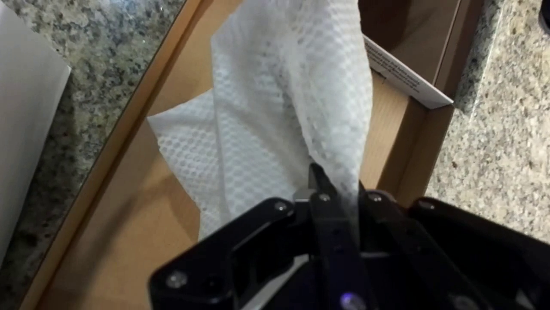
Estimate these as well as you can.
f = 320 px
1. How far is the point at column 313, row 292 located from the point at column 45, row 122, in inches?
about 11.0 inches
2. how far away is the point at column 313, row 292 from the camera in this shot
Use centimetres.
about 8.2 centimetres
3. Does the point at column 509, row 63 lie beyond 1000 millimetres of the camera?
no
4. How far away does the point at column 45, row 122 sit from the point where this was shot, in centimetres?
about 26.4 centimetres
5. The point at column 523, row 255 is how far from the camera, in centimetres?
about 9.4 centimetres
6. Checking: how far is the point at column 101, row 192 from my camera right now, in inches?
about 11.3 inches
